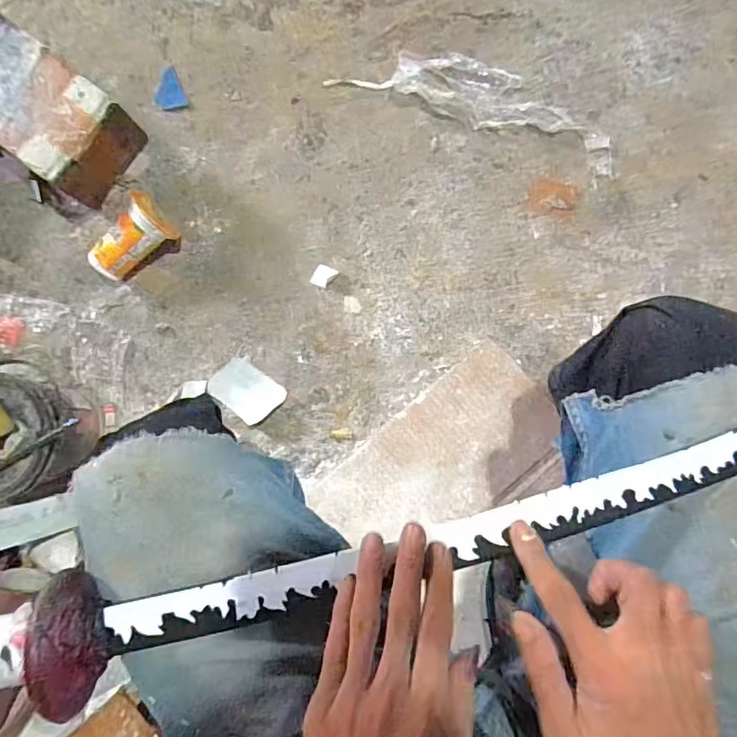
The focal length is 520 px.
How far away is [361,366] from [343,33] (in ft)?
1.451

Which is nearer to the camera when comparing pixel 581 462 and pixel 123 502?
pixel 123 502

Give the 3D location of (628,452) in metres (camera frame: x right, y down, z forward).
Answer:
(0.181, 0.058, 0.363)

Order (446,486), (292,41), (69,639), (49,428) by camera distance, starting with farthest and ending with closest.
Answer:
(292,41), (446,486), (49,428), (69,639)

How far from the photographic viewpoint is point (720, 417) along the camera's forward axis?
341mm

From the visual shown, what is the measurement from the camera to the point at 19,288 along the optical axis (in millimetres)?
659

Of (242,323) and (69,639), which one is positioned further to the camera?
(242,323)

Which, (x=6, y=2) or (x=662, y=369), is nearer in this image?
(x=662, y=369)

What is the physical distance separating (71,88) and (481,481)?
645mm

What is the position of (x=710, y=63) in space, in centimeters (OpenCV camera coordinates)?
(44.8, -40.0, 68.3)

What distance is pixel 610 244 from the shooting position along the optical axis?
2.158 ft

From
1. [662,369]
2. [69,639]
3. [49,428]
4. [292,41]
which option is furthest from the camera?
[292,41]

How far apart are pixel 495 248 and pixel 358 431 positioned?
0.287m

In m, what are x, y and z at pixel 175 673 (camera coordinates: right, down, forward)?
(-0.112, 0.177, 0.302)

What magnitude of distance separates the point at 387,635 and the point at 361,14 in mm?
735

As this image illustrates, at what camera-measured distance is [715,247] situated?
669 millimetres

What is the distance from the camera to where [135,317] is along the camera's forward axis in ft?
2.148

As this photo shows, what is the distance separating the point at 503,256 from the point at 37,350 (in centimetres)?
59.3

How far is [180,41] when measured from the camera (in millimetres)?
685

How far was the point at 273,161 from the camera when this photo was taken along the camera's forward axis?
667 millimetres

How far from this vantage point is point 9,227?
0.663 meters

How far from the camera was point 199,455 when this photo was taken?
0.315m

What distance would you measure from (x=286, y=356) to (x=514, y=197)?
35.4cm
